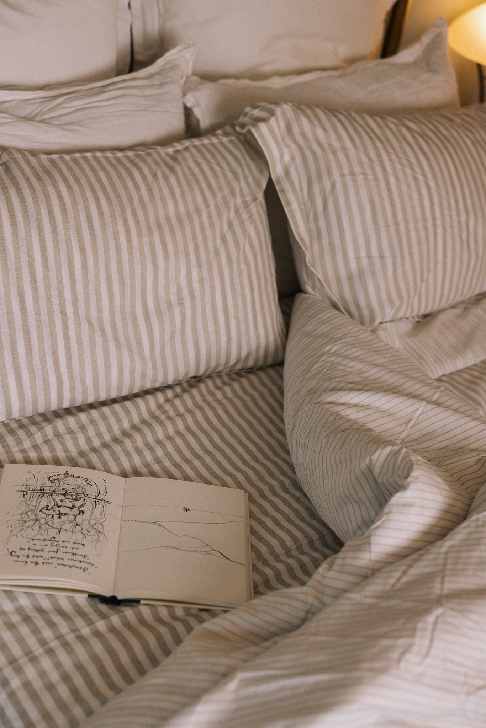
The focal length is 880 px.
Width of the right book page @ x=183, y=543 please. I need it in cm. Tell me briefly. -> In reality, the right book page @ x=183, y=543 is 19.7 centimetres wide.
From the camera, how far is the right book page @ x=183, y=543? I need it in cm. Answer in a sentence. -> In camera coordinates, the right book page @ x=183, y=543 has a depth of 140.3 centimetres.
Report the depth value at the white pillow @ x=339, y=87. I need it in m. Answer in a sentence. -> Looking through the camera, the white pillow @ x=339, y=87 is about 2.073 metres away.
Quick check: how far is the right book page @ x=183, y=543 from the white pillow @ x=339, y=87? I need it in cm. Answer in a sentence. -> The vector from the right book page @ x=183, y=543 to the white pillow @ x=339, y=87 has a length of 119.7 centimetres.
